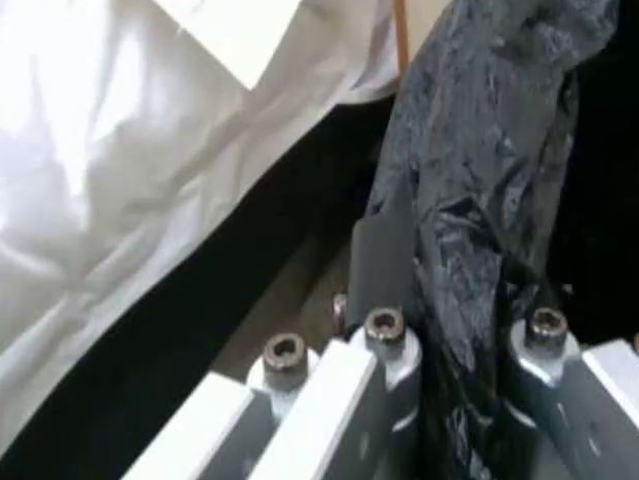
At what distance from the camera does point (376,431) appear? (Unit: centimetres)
9.4 centimetres.
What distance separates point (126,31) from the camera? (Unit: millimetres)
282 millimetres.
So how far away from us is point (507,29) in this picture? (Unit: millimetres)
119 millimetres.
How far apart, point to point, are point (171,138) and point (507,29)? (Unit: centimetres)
24.5 centimetres.
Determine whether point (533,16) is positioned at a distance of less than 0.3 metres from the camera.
Yes.
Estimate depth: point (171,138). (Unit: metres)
0.322 metres.
